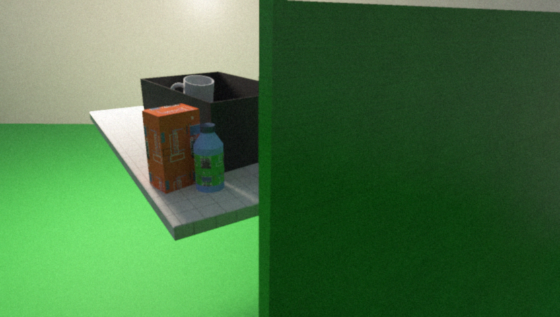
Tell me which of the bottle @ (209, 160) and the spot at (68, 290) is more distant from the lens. the spot at (68, 290)
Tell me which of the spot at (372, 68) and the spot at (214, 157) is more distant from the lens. the spot at (214, 157)
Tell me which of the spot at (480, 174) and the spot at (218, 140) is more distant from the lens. the spot at (218, 140)
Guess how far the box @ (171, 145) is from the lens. 0.753 m
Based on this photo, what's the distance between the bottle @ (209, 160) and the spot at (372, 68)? 0.482 m
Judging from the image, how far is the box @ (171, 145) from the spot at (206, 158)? 0.074 m
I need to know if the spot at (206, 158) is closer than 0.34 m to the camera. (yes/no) no
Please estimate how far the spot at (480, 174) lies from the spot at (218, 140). 0.476 m
